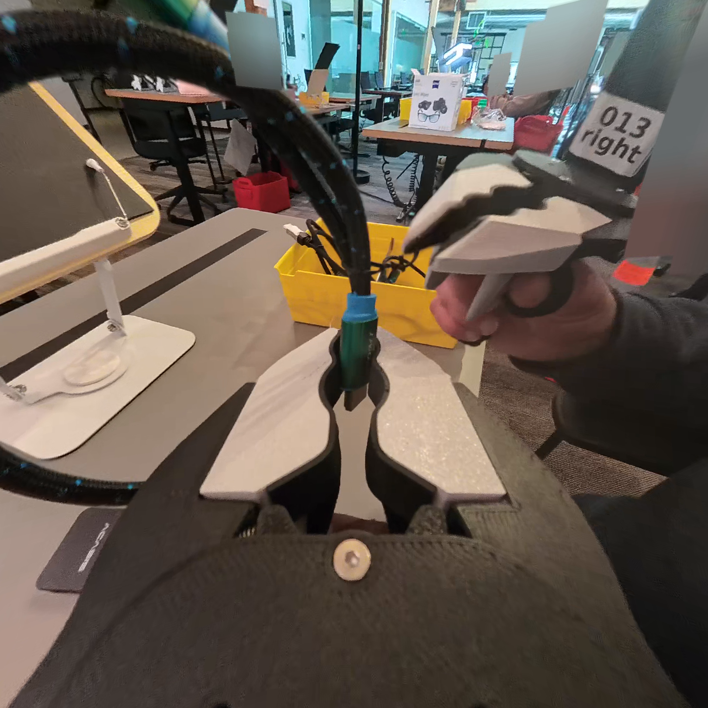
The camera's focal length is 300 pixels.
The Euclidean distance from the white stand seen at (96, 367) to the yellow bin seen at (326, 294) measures 32.8 cm.
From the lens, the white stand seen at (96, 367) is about 40.2 cm away.
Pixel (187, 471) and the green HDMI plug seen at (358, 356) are 5.9 cm apart.
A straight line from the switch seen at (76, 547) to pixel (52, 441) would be 14.4 cm long.
